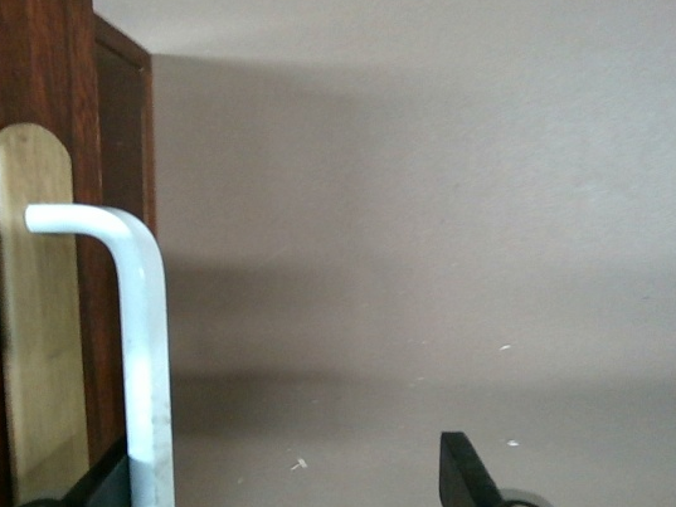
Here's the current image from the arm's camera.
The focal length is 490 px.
**Question:** How far off is the spot at pixel (x=460, y=227) from the spot at pixel (x=293, y=83)?
Options: 11.9cm | 19.7cm | 32.6cm
**Answer:** 11.9cm

**Question:** Is the spot at pixel (x=67, y=375) or is the spot at pixel (x=293, y=83) the farther one from the camera?
Options: the spot at pixel (x=67, y=375) | the spot at pixel (x=293, y=83)
**Answer:** the spot at pixel (x=293, y=83)

**Question:** What is the true 3D distance from the spot at pixel (x=72, y=8) to the spot at pixel (x=505, y=345)?
Options: 24.3cm | 50.1cm | 5.7cm | 11.8cm
**Answer:** 24.3cm

**Question:** Please determine whether the spot at pixel (x=183, y=6) is closer to the camera than the spot at pixel (x=72, y=8).
Options: Yes | No
**Answer:** No

**Question:** Estimate depth: the spot at pixel (x=534, y=102).
Options: 25.6cm | 7.6cm | 14.0cm
**Answer:** 25.6cm

**Question:** Range to the spot at pixel (x=505, y=345)?
Options: 8.0cm | 4.4cm | 14.6cm | 26.6cm
**Answer:** 26.6cm

